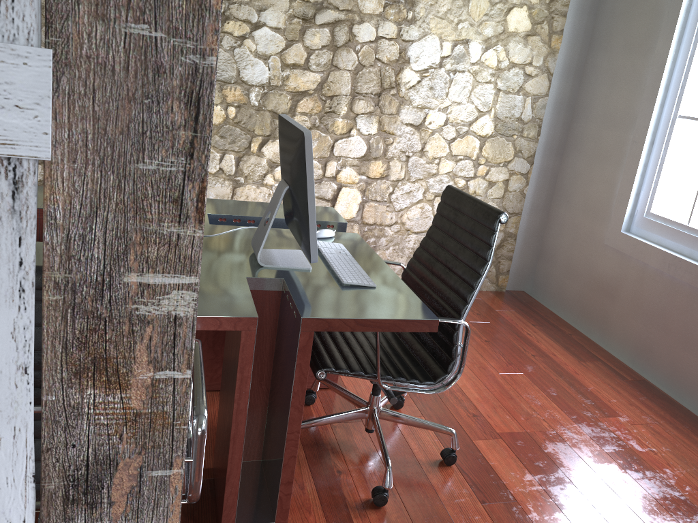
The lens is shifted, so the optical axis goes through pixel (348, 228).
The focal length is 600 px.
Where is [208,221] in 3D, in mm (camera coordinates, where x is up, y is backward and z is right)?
(25, -2444, -570)

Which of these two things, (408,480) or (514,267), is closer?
(408,480)

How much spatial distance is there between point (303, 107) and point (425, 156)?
87cm

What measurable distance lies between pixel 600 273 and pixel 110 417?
3565 millimetres

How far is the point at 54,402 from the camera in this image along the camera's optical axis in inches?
29.5

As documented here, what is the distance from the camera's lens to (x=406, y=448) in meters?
2.39

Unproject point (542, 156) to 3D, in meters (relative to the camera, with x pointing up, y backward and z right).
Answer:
(0.49, -4.18, 1.34)

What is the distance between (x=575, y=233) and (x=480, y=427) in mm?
1905

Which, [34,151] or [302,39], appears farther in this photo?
[302,39]

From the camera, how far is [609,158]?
378 cm

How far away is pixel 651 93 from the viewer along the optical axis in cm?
347

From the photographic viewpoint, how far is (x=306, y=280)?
196 centimetres

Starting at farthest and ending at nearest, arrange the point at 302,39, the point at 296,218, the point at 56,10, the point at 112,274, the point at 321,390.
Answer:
the point at 302,39, the point at 321,390, the point at 296,218, the point at 112,274, the point at 56,10

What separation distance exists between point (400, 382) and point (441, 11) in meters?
2.50

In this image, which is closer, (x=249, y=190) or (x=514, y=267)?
(x=249, y=190)

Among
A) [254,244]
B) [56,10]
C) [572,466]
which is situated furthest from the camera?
[572,466]

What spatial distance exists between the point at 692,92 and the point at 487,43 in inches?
48.3

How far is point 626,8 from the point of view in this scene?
3.72 meters

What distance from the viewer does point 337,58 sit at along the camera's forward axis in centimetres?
359

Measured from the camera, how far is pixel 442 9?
12.0 feet

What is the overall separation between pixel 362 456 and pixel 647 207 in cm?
234

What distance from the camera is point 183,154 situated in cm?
70

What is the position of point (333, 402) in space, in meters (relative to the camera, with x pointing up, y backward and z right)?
(-0.77, -2.64, -0.07)
